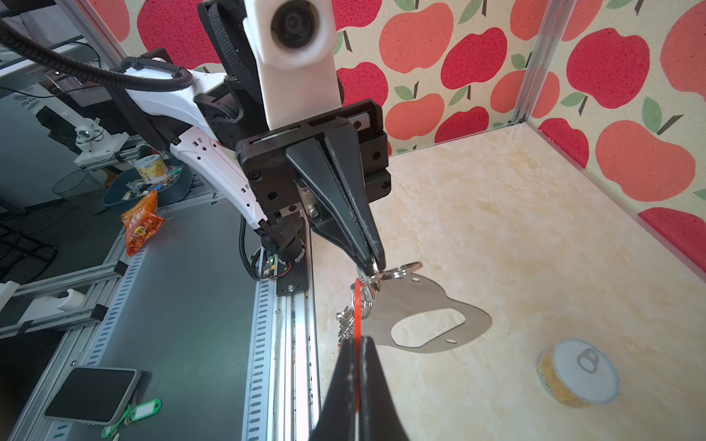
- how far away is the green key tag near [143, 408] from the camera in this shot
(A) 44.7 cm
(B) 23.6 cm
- (A)
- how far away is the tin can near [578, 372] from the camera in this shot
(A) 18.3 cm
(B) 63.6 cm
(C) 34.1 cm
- (C)
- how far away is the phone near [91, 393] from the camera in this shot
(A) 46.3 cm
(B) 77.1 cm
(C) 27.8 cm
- (A)
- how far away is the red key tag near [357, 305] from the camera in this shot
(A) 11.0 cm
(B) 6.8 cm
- (A)
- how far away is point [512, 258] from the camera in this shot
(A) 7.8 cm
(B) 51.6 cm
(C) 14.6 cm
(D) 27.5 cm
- (B)
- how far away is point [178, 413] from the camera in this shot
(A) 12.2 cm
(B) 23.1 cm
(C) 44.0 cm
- (C)
